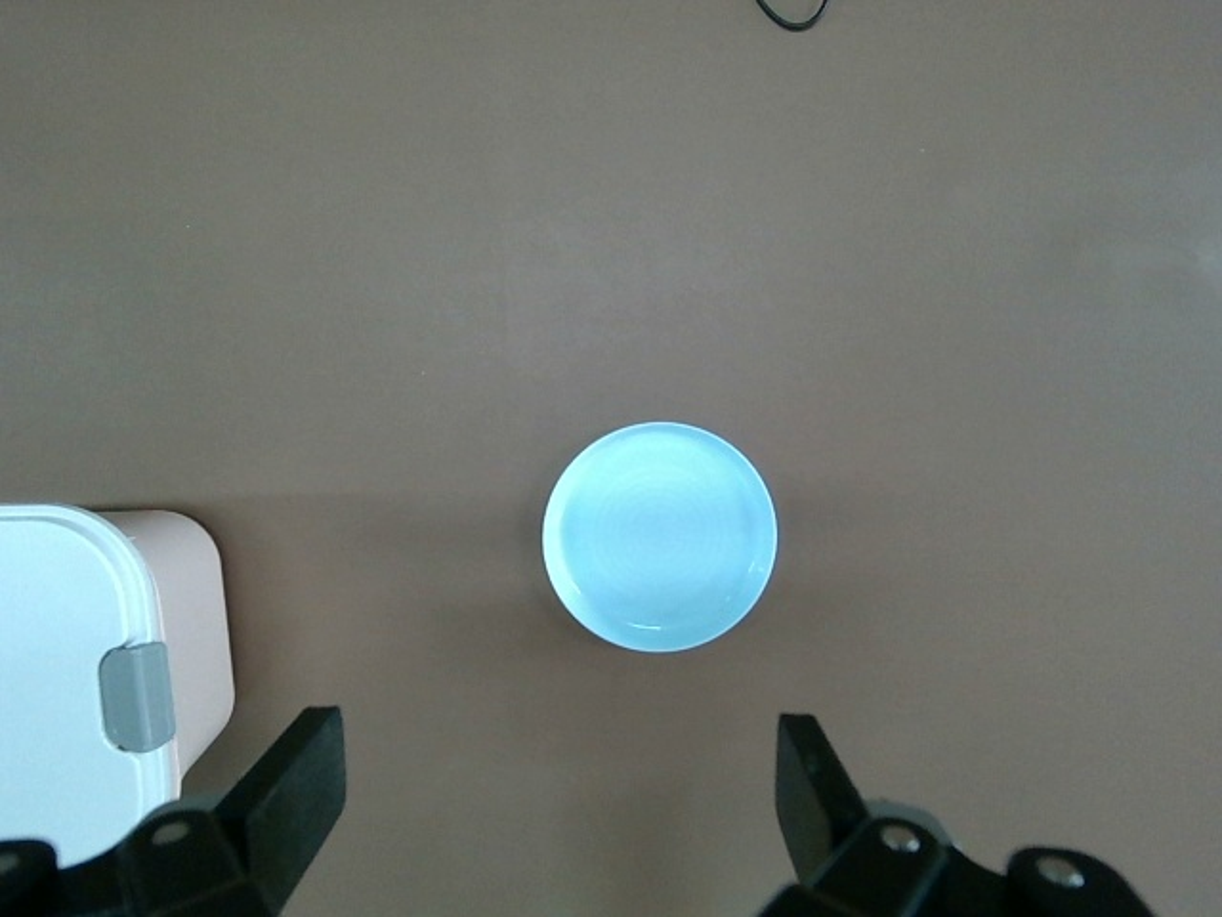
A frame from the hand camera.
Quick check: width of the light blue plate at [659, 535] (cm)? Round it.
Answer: 19
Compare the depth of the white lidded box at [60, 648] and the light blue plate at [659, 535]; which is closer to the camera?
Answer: white lidded box
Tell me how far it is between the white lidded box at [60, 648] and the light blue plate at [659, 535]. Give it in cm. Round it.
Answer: 40
